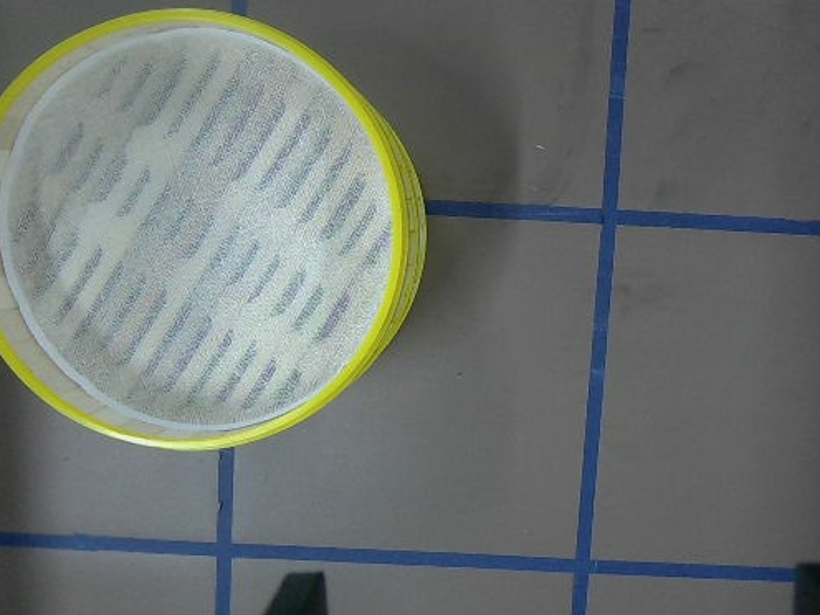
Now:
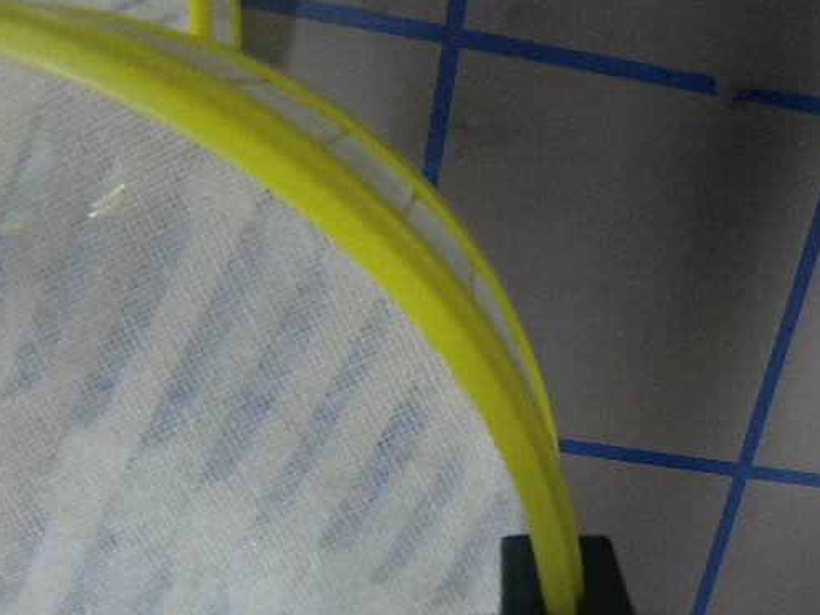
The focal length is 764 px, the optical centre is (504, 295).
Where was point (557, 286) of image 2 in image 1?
[723, 421]
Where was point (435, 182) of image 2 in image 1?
[605, 340]
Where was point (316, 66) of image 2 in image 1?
[497, 255]
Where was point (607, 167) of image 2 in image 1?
[755, 309]
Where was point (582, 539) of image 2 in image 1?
on the gripper
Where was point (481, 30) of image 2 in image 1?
[634, 208]
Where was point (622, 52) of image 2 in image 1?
[755, 211]
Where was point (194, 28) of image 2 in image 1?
[408, 238]
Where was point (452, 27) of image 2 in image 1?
[608, 209]
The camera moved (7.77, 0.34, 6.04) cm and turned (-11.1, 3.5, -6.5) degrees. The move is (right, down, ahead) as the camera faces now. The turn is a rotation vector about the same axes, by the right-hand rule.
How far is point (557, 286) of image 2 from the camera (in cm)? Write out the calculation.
Same point in image 1: (723, 421)
Lens distortion: small
Without the rotation = (723, 421) rotated by (11.1, -3.5, 6.5) degrees = (663, 292)
Shift in x = 663 - 557 = 106 px
Pixels from centre = 663 - 504 = 159 px
Depth = (focal length · move right - pixels from centre · move ahead) / shift = (764 · 7.77 - 159 · 6.04) / 106 = (5936.28 - 960.36) / 106 = 4975.92 / 106 = 46.9 cm
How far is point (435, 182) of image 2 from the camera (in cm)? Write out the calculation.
Same point in image 1: (605, 340)
Lens distortion: small
Without the rotation = (605, 340) rotated by (11.1, -3.5, 6.5) degrees = (561, 200)
Shift in x = 561 - 435 = 126 px
Pixels from centre = 561 - 504 = 57 px
Depth = (focal length · move right - pixels from centre · move ahead) / shift = (764 · 7.77 - 57 · 6.04) / 126 = (5936.28 - 344.28) / 126 = 5592 / 126 = 44.4 cm
